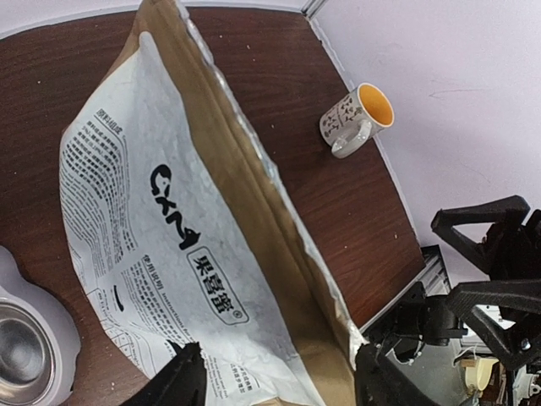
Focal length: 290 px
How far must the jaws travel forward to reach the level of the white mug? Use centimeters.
approximately 39.2 cm
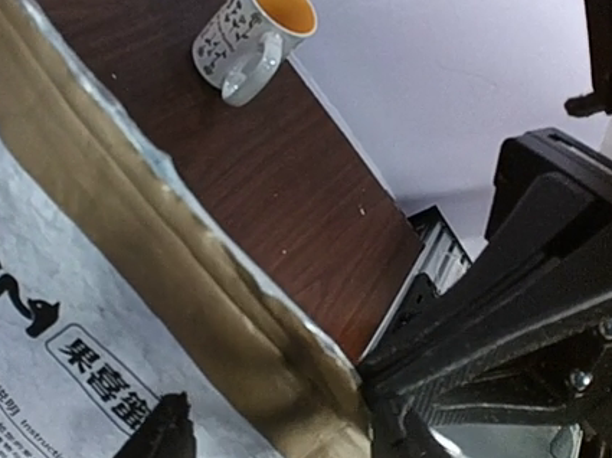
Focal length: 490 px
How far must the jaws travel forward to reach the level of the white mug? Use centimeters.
approximately 41.3 cm
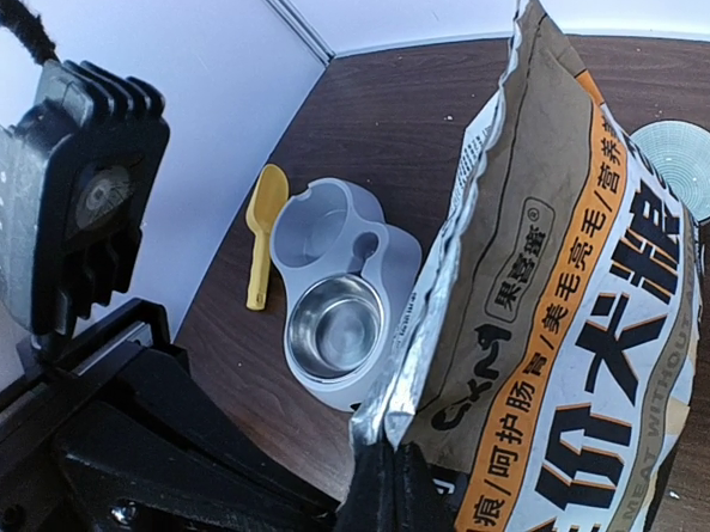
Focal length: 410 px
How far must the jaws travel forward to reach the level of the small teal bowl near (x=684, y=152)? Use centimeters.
approximately 25.3 cm
